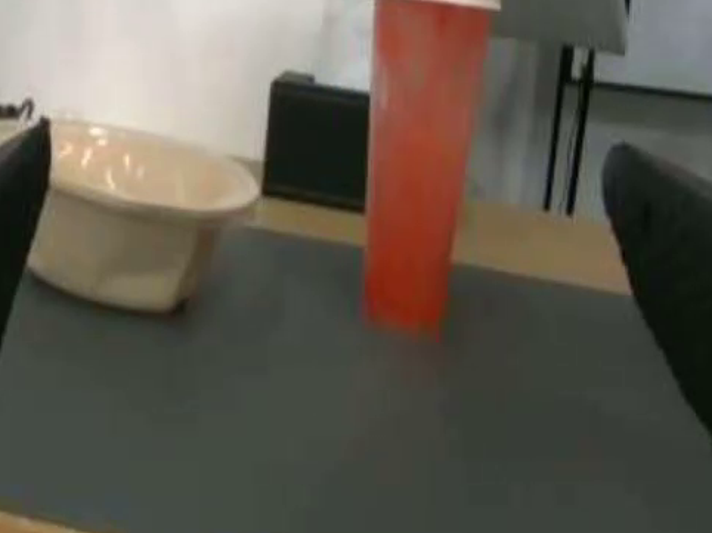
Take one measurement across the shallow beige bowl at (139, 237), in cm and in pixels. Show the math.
Real size ≈ 12.8 cm
Endpoints: (127, 307), (159, 137)
Size in the image = √((159 − 127)² + (307 − 137)²) = 173 px
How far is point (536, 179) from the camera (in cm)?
290.5
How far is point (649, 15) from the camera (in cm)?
259.8
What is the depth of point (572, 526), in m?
0.32
